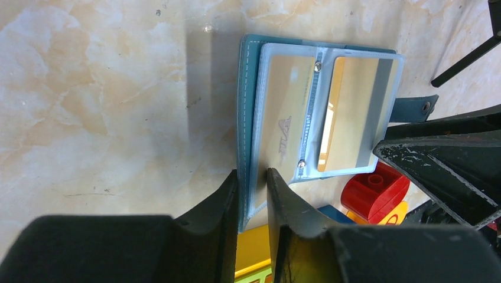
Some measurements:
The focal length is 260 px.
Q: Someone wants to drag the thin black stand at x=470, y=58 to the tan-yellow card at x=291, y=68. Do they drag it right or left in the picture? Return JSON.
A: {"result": "left"}
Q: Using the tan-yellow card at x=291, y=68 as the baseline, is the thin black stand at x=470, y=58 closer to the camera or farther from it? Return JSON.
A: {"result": "farther"}
